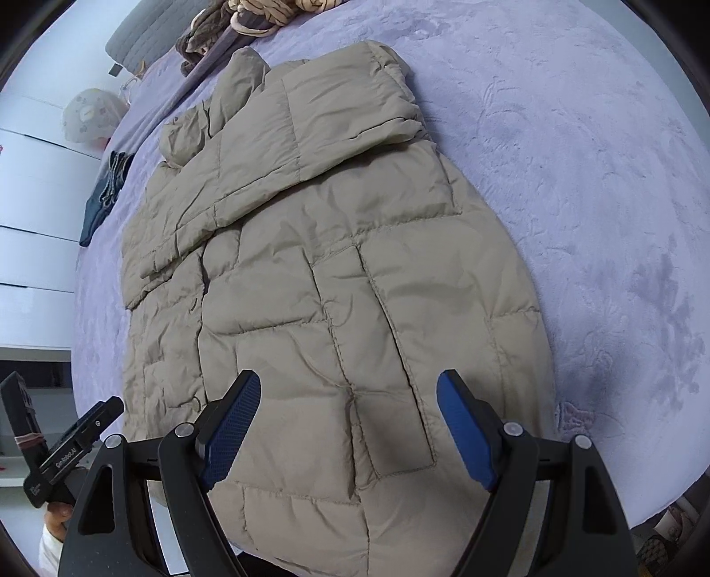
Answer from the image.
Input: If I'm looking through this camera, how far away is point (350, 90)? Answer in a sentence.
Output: The camera sees point (350, 90) at a depth of 177 millimetres.
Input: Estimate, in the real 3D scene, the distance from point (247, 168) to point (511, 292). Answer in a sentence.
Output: The actual distance between point (247, 168) and point (511, 292) is close to 228 millimetres.
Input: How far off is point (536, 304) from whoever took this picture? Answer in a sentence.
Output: Point (536, 304) lies at roughly 125 millimetres from the camera.
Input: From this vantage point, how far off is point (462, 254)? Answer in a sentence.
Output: Point (462, 254) has a depth from the camera of 147 millimetres.
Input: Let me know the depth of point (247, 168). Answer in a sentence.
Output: Seen from the camera, point (247, 168) lies at a depth of 212 millimetres.
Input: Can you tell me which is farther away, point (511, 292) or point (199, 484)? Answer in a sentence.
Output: Between point (511, 292) and point (199, 484), the greater distance from the camera belongs to point (511, 292).
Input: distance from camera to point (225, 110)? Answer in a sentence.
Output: Looking through the camera, point (225, 110) is about 270 millimetres away.
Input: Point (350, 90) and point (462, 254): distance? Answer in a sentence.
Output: The straight-line distance between point (350, 90) and point (462, 254) is 164 millimetres.
